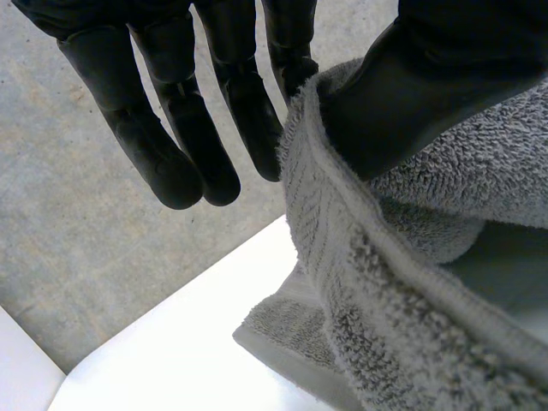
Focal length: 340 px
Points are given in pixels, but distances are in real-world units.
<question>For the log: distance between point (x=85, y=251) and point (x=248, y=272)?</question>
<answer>32.6 cm</answer>
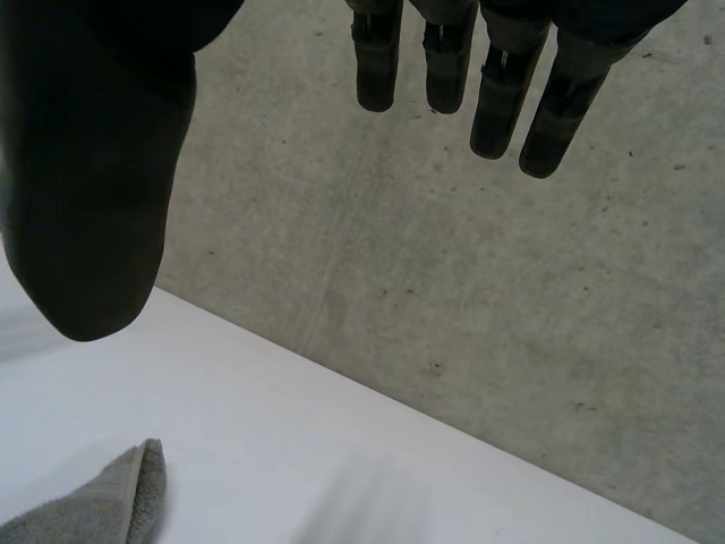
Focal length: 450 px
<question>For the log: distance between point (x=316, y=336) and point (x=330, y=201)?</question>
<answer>21.8 cm</answer>
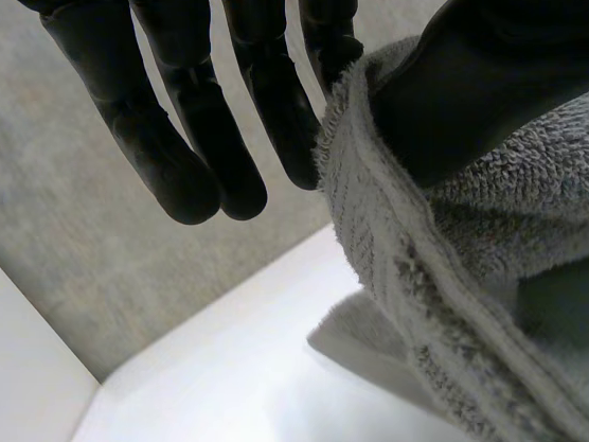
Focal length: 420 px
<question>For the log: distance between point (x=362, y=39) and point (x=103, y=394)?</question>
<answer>68.3 cm</answer>
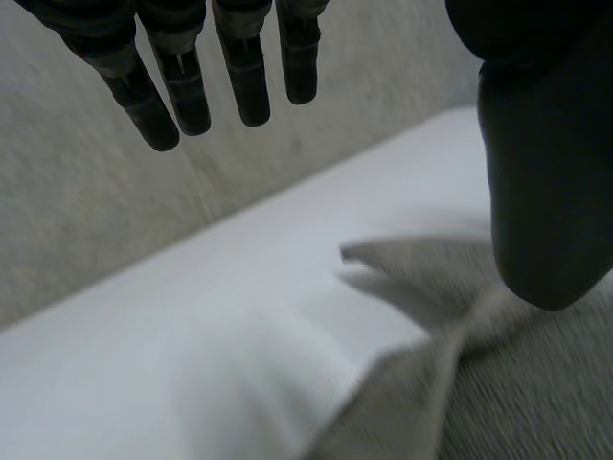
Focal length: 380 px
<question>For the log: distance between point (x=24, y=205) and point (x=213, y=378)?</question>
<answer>42.0 cm</answer>
